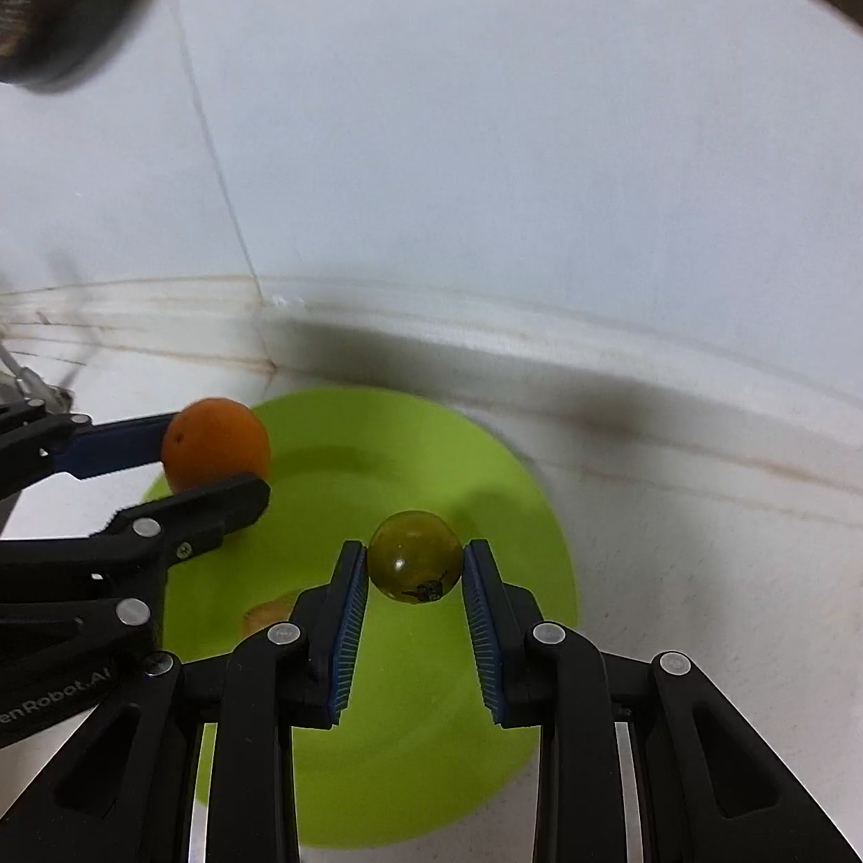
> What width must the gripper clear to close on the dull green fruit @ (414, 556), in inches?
1.0 inches.
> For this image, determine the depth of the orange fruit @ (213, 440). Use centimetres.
13.1 centimetres.
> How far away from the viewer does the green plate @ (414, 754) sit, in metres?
0.133 metres.
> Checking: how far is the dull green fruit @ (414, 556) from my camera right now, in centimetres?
10.7 centimetres.
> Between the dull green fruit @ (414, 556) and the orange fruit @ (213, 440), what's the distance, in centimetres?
7.6 centimetres.
